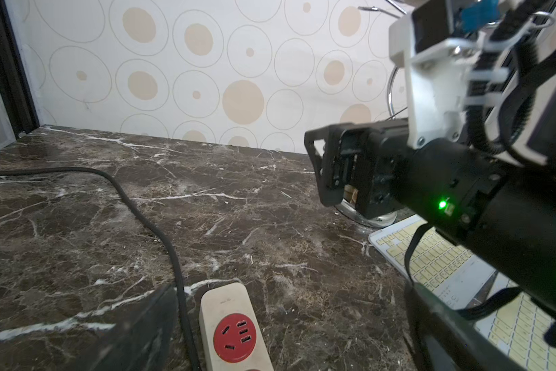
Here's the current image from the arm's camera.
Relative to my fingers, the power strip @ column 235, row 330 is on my left.
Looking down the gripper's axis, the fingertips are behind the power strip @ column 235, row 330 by 5.8 cm.
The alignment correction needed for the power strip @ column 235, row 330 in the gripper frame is 4.8 cm left and 12.5 cm down.
